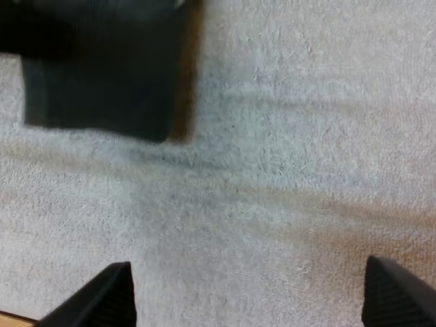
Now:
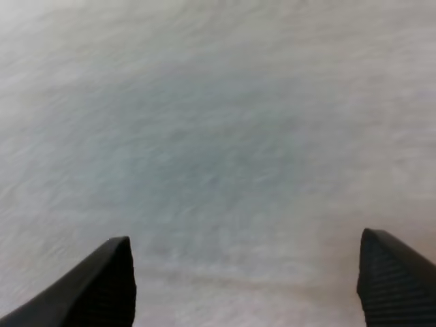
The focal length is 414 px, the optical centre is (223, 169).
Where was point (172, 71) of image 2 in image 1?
out of view
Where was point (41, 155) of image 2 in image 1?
out of view
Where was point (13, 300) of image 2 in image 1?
[5, 118]
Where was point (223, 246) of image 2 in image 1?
[228, 53]
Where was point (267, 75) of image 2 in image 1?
out of view
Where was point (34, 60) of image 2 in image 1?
out of view
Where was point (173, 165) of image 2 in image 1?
out of view
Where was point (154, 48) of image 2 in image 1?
out of view
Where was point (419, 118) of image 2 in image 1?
out of view
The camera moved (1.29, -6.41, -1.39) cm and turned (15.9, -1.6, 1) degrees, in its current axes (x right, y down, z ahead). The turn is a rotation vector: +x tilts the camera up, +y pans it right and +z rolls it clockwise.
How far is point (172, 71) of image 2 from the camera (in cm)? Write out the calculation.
Same point in image 1: out of view, so can't triangulate
Depth by eye ~ 42.7 cm
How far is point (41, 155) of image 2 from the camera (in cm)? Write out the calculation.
Same point in image 1: out of view, so can't triangulate
Depth by eye ~ 46.7 cm
